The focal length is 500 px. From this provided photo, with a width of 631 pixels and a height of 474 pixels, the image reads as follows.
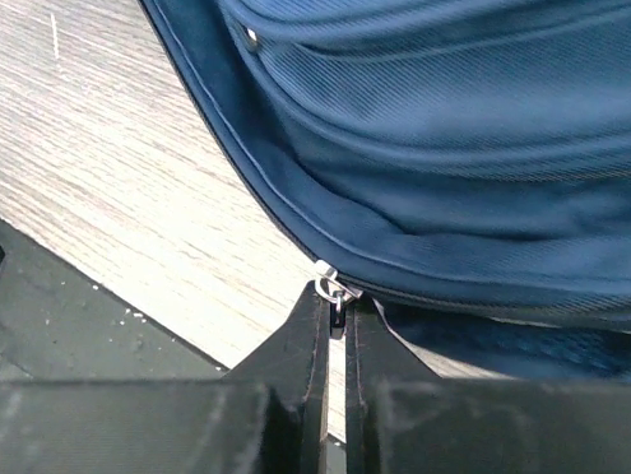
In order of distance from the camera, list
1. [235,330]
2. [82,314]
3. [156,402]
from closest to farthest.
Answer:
[156,402]
[235,330]
[82,314]

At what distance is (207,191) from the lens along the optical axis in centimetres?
22.8

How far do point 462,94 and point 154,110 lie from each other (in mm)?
168

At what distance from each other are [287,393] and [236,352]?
0.507 ft

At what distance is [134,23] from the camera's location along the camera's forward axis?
243mm

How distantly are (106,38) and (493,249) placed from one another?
215 millimetres

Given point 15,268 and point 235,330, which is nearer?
point 235,330

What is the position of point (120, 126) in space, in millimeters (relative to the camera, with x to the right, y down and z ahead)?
(-94, -53, 246)

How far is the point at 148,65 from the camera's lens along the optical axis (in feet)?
0.79

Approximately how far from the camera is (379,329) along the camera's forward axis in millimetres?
107

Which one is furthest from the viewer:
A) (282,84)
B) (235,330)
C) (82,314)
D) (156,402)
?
(82,314)

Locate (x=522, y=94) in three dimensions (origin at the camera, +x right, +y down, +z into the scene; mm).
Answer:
(47, -32, 110)

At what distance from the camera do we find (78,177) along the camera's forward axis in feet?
0.84

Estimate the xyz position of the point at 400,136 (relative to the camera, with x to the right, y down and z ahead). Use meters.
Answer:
(0.021, -0.024, 0.121)

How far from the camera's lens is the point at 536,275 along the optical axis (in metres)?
0.13

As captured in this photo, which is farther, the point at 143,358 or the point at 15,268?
the point at 15,268

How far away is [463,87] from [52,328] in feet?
0.78

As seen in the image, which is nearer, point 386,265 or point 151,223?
point 386,265

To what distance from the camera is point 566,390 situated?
33 millimetres

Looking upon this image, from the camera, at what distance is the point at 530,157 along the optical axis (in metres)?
0.11

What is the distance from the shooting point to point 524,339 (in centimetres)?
15.9

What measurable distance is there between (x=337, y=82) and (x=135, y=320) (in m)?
0.17

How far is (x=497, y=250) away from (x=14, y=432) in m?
0.12
